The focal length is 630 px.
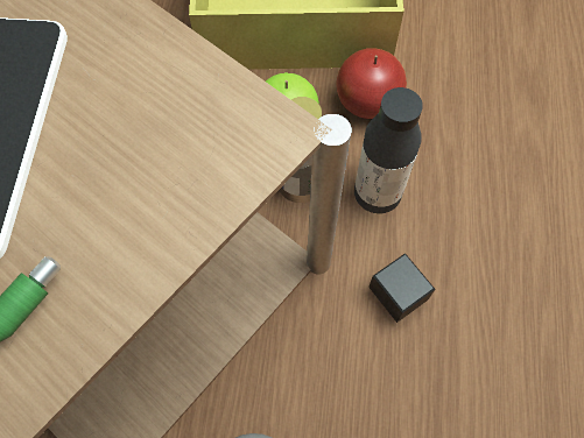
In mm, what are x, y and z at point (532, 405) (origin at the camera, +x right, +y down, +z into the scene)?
(191, 148, 505)

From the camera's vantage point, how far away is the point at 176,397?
0.502 meters

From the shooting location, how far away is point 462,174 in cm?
59.0

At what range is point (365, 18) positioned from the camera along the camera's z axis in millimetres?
574

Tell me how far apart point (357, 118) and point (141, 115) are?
0.985 ft

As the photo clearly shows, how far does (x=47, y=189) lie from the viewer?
1.113 feet

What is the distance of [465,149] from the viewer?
60.1cm

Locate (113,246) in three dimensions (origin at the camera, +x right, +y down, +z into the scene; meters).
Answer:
(-0.092, 0.014, 0.326)

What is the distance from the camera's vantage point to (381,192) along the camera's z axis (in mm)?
535

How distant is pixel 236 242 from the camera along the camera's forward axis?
21.88 inches

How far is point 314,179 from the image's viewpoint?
1.309ft

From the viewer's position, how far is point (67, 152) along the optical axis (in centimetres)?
34.9

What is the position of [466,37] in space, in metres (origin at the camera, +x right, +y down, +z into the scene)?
(0.184, -0.191, 0.656)
